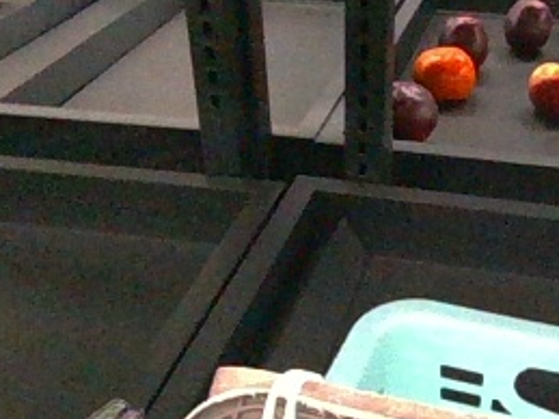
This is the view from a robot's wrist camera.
Q1. Tell me which of point 42,26 and point 260,415 is more distant from the lens.
A1. point 42,26

Q2. Tell me which of point 93,98 and point 229,167 sits nearer to the lens.
A2. point 229,167

Q3. What's the depth to point 89,65, in cm? A rough figure will do.
A3. roughly 140 centimeters

Q4. Could you check which is nearer to the camera, point 359,396 or point 408,169?
A4. point 359,396

